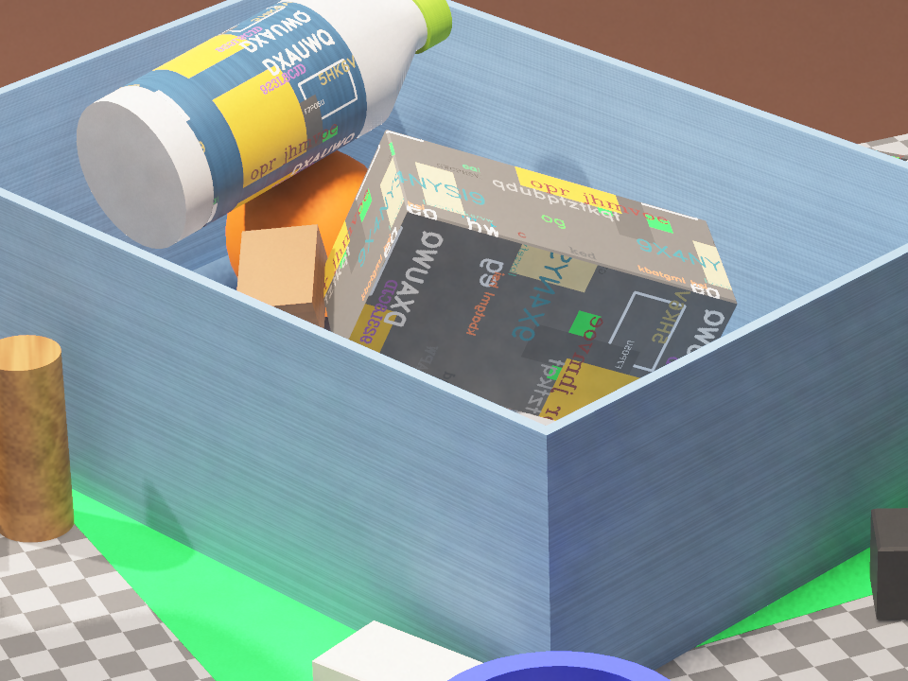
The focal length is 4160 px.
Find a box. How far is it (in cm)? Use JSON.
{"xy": [518, 279], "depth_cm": 159.2}
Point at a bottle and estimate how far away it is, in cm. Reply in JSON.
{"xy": [249, 110], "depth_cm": 166.5}
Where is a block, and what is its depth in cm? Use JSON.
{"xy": [285, 270], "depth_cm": 162.7}
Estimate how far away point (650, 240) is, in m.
1.628
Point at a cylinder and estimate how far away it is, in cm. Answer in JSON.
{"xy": [33, 442], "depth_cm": 161.0}
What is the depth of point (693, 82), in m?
3.572
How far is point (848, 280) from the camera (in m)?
1.547
